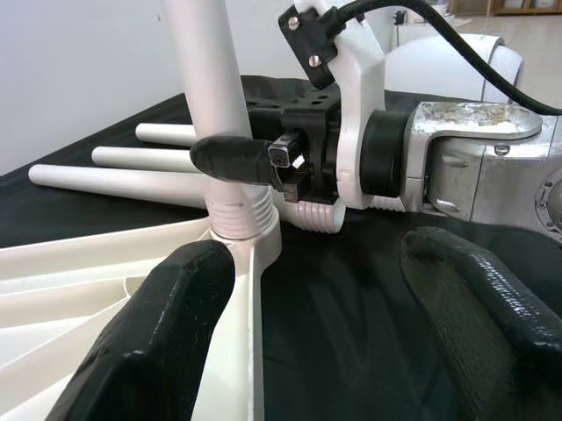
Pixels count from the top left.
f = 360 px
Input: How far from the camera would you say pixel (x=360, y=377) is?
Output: approximately 19.4 centimetres
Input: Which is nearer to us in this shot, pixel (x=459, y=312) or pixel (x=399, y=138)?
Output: pixel (x=459, y=312)
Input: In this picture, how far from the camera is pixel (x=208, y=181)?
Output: approximately 23.0 centimetres
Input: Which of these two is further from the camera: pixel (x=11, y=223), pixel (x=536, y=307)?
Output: pixel (x=11, y=223)
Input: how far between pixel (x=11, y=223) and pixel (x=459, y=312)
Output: approximately 42.5 centimetres
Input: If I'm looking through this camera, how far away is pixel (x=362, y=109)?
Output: approximately 17.6 centimetres
